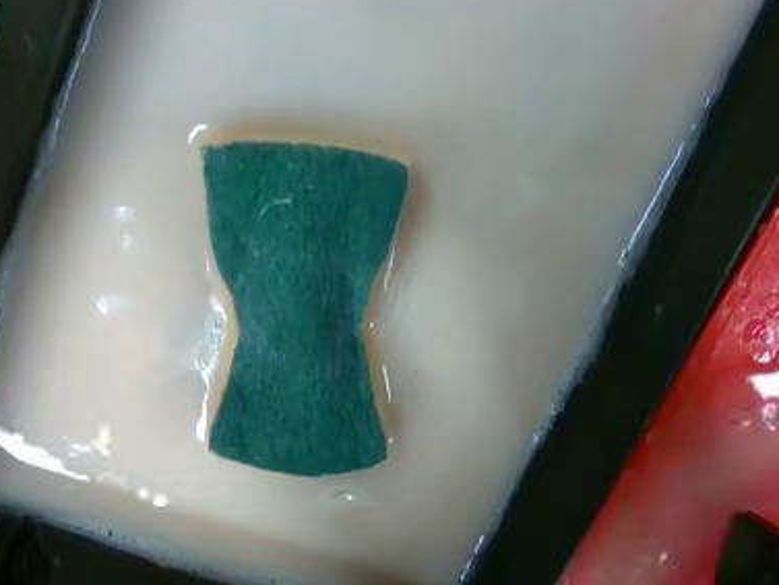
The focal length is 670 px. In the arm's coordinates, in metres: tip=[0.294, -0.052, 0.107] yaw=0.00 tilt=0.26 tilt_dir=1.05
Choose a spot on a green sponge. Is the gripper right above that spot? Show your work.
Green sponge: pixel (306, 306)
Going straight down, the gripper lands at: (338, 354)
Error right in the picture ≈ -0.008 m
Error up in the picture ≈ 0.014 m
Picture right, in the arm's axes = (cos(yaw), sin(yaw)) = (cos(0.00), sin(0.00)) = (1.000, 0.000)
Picture up, in the arm's axes = (-sin(yaw), cos(yaw)) = (0.000, 1.000)
Move = error right · picture right + error up · picture up = -0.008 · (1.000, 0.000) + 0.014 · (0.000, 1.000) = (-0.008, 0.014) m
New position = tip + move = (0.294, -0.052) + (-0.008, 0.014) = (0.286, -0.038) m
Distance to move = √((-0.008)² + 0.014²) = 0.016 m
Lined up (within 0.02 m)? 0.016 < 0.02, so yes
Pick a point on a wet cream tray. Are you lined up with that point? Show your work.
Wet cream tray: pixel (591, 108)
Going straight down, the gripper lands at: (338, 354)
Error right in the picture ≈ 0.076 m
Error up in the picture ≈ 0.068 m
Picture right, in the arm's axes = (cos(yaw), sin(yaw)) = (cos(0.00), sin(0.00)) = (1.000, 0.000)
Picture up, in the arm's axes = (-sin(yaw), cos(yaw)) = (0.000, 1.000)
Move = error right · picture right + error up · picture up = 0.076 · (1.000, 0.000) + 0.068 · (0.000, 1.000) = (0.076, 0.068) m
New position = tip + move = (0.294, -0.052) + (0.076, 0.068) = (0.370, 0.016) m
Distance to move = √(0.076² + 0.068²) = 0.102 m
Lined up (within 0.02 m)? 0.102 ≥ 0.02, so no
